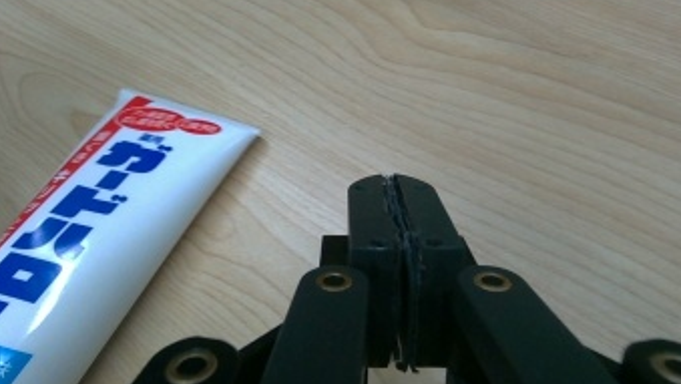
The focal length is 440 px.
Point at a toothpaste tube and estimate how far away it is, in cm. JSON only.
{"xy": [25, 322], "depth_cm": 11.3}
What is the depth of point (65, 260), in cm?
12.4
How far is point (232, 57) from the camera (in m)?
0.194
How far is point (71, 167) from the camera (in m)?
0.144
